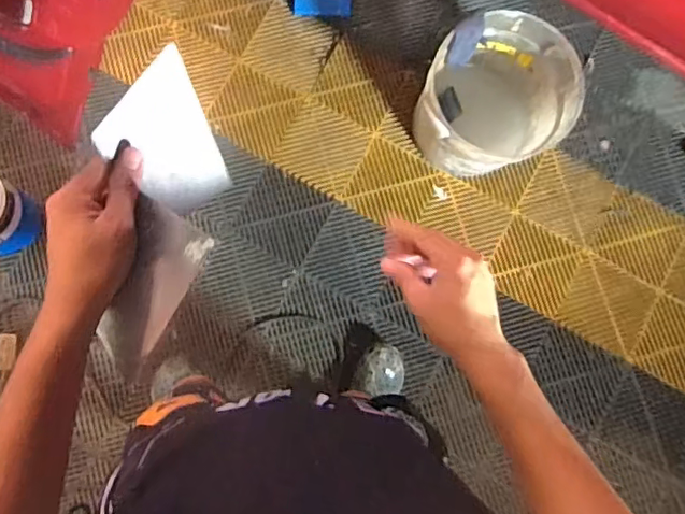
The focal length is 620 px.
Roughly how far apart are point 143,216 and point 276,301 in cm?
98.4

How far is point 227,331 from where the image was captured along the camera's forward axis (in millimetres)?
1417

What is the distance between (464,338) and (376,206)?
3.242 ft

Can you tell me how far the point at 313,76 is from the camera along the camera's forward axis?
1514 millimetres

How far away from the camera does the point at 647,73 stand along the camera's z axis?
1.594 metres

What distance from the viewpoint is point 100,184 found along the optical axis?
44.9 cm

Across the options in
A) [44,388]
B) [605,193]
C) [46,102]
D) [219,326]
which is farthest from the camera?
[605,193]

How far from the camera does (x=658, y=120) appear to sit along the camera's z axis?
5.184 ft

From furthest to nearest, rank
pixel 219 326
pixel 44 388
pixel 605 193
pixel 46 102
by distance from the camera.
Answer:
pixel 605 193 → pixel 219 326 → pixel 46 102 → pixel 44 388

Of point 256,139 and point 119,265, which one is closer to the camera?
point 119,265

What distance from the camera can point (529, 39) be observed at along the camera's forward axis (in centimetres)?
135.6

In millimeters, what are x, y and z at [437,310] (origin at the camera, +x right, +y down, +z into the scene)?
(81, 46, 555)

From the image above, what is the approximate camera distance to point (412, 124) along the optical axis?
1.513 metres

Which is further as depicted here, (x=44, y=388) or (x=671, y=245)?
(x=671, y=245)

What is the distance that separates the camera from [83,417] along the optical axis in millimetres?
1298

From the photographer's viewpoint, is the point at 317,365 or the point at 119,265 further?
the point at 317,365

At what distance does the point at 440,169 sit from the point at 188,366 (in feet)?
2.465

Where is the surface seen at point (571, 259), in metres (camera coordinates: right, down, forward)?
(0.537, 0.004, 1.533)

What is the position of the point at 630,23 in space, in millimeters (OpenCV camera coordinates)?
(600, -492, 1350)

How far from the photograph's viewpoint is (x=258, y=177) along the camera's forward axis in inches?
58.24

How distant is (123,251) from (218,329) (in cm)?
99.2

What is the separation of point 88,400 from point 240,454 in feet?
2.927

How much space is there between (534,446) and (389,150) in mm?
1093
